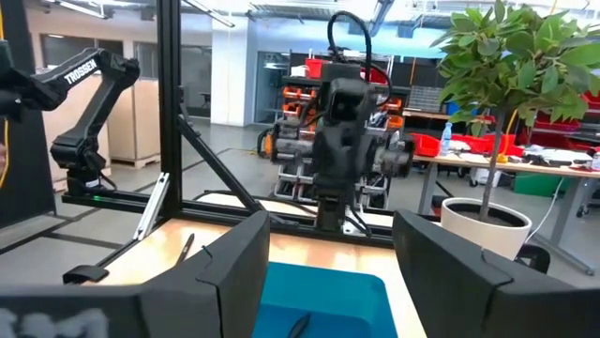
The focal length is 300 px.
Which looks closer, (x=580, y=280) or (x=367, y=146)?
(x=367, y=146)

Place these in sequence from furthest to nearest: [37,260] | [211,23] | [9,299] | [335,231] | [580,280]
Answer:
1. [211,23]
2. [580,280]
3. [37,260]
4. [335,231]
5. [9,299]

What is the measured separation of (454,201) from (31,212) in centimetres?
295.7

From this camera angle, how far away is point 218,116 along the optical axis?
5.59 metres

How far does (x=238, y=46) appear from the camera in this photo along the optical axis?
5.26 metres

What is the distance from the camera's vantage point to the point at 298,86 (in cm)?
238.7

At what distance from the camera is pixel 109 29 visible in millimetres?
4444

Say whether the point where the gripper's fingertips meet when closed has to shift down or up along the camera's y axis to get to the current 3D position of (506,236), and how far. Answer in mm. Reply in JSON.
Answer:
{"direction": "down", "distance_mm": 80}

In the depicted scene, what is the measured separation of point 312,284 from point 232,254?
38.8 centimetres

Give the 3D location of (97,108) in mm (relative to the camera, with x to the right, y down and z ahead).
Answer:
(-478, -144, 702)

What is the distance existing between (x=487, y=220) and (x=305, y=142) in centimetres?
34.6

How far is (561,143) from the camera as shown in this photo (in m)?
3.53

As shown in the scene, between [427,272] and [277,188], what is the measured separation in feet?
7.93

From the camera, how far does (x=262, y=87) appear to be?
18.025 feet

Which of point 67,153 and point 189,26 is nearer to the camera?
point 67,153

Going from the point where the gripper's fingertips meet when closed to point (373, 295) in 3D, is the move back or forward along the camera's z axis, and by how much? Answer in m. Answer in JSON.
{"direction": "forward", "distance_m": 0.314}

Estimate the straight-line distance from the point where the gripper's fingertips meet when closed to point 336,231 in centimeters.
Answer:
56.2

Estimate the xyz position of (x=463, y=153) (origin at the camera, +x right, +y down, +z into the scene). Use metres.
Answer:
(1.234, -0.127, 2.293)

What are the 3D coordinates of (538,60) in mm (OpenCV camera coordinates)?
(318, -147, 402)

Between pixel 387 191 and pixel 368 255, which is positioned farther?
pixel 387 191

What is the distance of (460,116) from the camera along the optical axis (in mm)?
525

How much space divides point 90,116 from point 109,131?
3.48 metres

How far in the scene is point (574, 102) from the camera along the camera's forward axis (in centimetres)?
41.9

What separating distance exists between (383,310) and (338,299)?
6.8cm

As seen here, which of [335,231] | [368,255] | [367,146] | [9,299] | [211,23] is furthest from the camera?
[211,23]

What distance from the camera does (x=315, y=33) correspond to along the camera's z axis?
205.15 inches

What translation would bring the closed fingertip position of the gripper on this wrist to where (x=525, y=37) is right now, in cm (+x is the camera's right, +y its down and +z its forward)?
(28.2, -19.2, 28.2)
